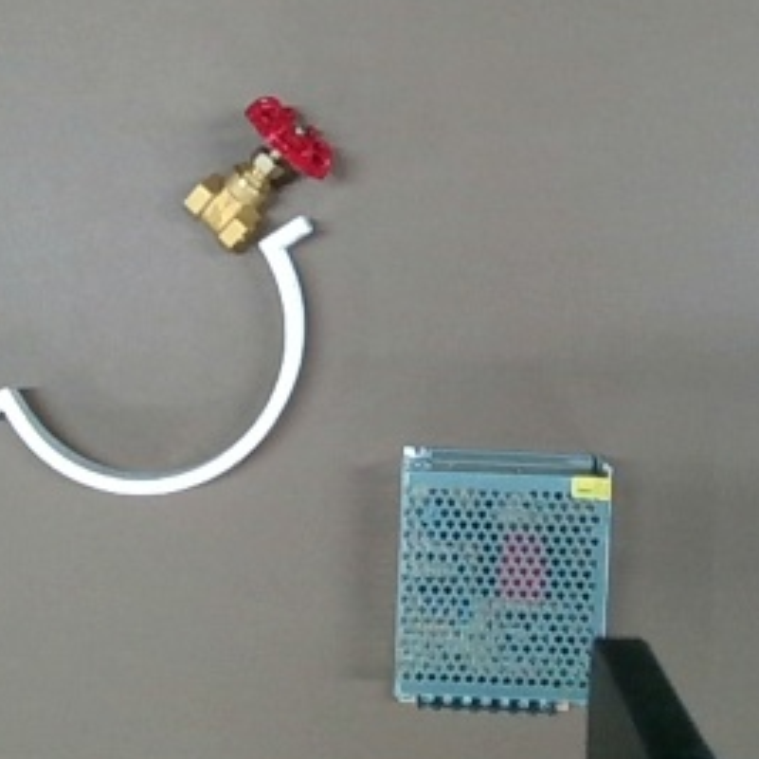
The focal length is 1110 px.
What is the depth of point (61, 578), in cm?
57.5
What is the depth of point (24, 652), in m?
0.576
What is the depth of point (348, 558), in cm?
56.9
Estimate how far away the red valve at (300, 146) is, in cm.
53.9
